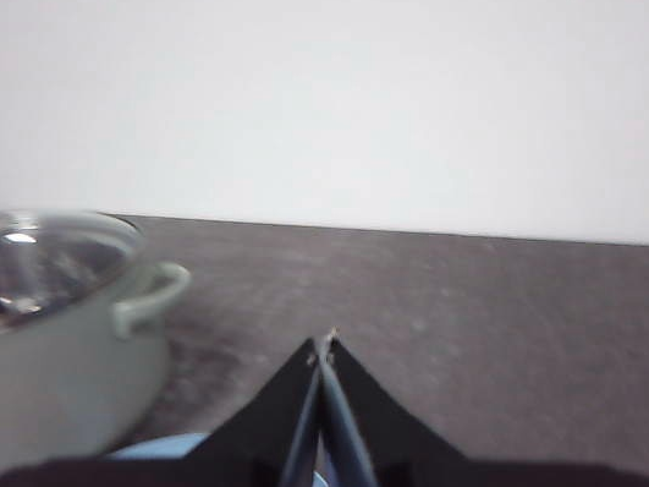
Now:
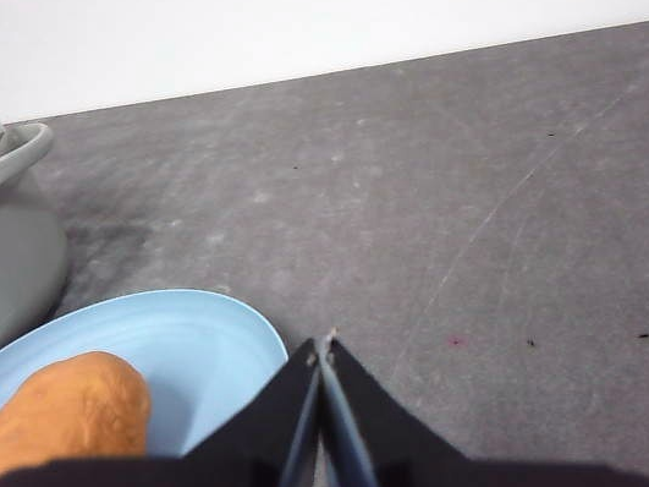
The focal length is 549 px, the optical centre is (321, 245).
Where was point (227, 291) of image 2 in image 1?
hidden
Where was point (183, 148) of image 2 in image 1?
[278, 280]
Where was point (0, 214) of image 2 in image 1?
[129, 340]
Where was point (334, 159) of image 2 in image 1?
[415, 326]
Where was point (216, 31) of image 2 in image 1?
[328, 177]
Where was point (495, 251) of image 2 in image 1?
hidden
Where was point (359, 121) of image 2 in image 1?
[444, 292]
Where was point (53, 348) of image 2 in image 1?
hidden
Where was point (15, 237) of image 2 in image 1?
[134, 360]
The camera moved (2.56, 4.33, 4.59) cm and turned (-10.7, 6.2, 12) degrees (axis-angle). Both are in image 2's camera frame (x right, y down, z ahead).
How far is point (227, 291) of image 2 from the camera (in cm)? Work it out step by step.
In image 1: hidden, so can't triangulate
Estimated depth ≈ 37.3 cm
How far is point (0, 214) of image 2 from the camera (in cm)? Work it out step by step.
In image 1: (129, 340)
Lens distortion: small
Without the rotation = (129, 340) rotated by (10.7, -6.2, -12) degrees = (79, 284)
Shift in x = 79 − 0 = 79 px
Pixels from centre = 79 − 321 = -242 px
Depth = (focal length × move right − pixels from centre × move ahead) / shift = (549 × 2.56 − (-242) × 4.59) / 79 = (1405.44 − (-1110.78)) / 79 = 2516.22 / 79 = 31.9 cm
